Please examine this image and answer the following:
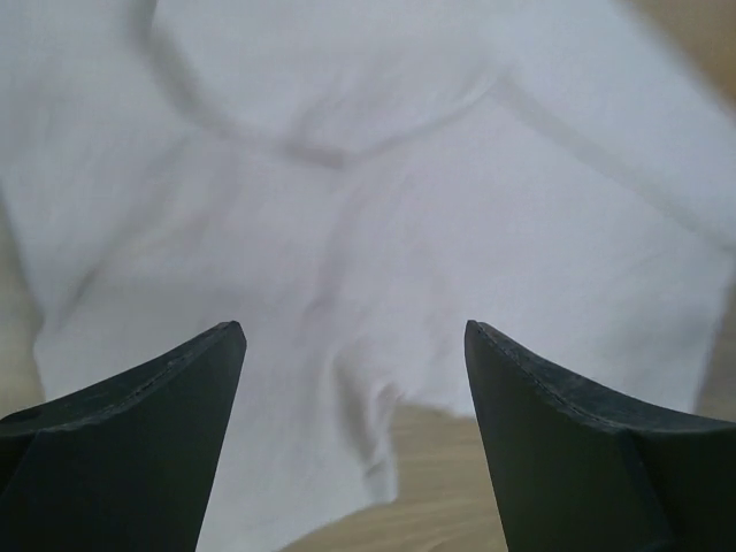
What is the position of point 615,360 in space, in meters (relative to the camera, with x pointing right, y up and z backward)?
(0.234, -0.075, -0.428)

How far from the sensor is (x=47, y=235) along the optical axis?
0.203 meters

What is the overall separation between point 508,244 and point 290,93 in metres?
0.190

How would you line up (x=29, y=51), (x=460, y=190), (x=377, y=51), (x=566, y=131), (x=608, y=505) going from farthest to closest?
(x=566, y=131), (x=460, y=190), (x=377, y=51), (x=29, y=51), (x=608, y=505)

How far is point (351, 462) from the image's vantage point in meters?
0.300

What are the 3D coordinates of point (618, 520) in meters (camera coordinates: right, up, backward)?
(0.036, -0.035, -0.065)

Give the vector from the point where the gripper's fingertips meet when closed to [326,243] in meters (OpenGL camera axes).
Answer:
(-0.021, 0.040, -0.118)

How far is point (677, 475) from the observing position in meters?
0.051

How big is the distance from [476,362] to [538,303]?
0.245 metres

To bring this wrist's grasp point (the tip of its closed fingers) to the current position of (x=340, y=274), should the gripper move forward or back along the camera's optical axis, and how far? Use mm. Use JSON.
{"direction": "forward", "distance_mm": 126}

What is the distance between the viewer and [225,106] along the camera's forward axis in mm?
230

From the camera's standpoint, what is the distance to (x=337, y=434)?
0.292m

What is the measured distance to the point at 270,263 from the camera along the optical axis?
0.254 metres

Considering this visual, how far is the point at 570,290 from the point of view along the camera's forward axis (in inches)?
14.96

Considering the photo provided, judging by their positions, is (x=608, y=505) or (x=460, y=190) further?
(x=460, y=190)

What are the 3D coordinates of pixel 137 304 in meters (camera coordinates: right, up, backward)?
(-0.117, -0.011, -0.225)

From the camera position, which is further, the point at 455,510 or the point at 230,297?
the point at 455,510

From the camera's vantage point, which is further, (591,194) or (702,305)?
(702,305)

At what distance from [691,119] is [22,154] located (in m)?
0.529

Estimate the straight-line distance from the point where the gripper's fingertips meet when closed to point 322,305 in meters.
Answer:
0.125

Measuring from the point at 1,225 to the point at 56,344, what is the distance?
2.27 inches

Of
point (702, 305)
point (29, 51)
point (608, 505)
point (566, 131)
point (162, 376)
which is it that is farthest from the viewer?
point (702, 305)

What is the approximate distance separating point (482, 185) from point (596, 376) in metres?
0.226

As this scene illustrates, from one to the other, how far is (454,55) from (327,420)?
24.9cm

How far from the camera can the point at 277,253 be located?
25.5cm

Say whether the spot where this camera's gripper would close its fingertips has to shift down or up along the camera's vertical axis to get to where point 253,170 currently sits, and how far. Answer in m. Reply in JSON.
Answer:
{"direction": "up", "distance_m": 0.076}

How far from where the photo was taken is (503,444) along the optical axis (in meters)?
0.114
